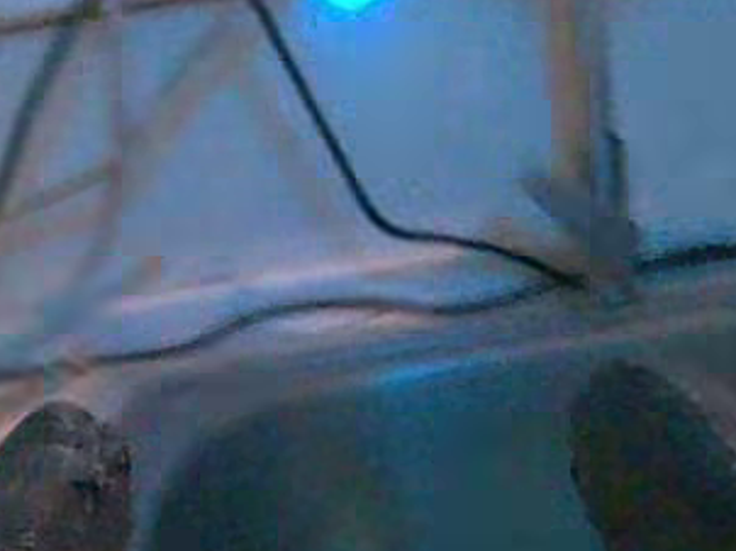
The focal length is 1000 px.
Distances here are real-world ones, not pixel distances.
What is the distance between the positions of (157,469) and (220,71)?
0.235m

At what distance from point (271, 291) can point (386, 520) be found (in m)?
0.156

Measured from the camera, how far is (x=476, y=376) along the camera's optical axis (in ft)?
1.665

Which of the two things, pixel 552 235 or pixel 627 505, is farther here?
pixel 552 235

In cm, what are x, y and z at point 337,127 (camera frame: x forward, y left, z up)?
(55.8, 1.8, 8.1)

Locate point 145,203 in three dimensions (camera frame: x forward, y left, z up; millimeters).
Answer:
(566, 130, 41)

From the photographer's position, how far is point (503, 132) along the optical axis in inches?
22.32

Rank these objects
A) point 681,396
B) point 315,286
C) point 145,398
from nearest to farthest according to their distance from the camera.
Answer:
1. point 681,396
2. point 145,398
3. point 315,286

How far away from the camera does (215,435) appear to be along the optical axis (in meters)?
0.455

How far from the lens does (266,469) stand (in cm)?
47.2

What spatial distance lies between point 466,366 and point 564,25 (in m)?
0.192

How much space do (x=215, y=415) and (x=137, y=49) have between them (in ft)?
0.676

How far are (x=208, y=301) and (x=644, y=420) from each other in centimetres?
50.3

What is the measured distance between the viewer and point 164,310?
57.7cm

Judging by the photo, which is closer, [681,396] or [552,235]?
[681,396]

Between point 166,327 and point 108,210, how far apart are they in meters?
0.076

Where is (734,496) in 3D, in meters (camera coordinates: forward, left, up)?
(0.077, -0.028, -0.017)

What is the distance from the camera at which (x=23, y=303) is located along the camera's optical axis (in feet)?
1.876

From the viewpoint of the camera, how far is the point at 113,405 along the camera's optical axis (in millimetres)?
498

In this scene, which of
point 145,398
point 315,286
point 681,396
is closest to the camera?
point 681,396

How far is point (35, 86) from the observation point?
529 mm

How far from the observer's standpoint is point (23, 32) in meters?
0.522

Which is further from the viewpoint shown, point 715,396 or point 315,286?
point 315,286
